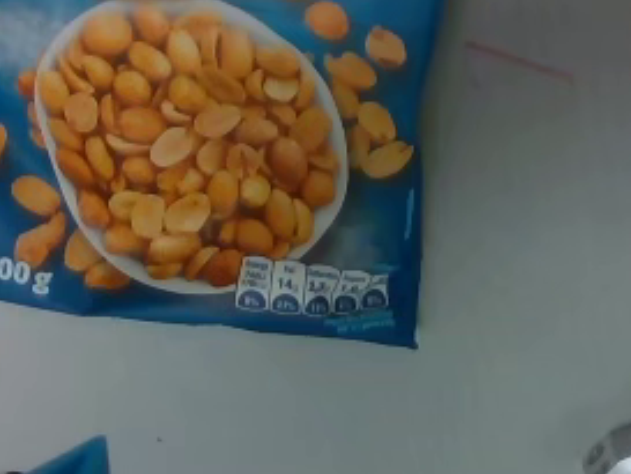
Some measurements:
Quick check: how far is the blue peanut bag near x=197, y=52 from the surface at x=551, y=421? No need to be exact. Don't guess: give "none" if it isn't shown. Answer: Straight line: 6 inches.
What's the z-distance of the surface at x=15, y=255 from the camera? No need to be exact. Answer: It's about 14 inches away.
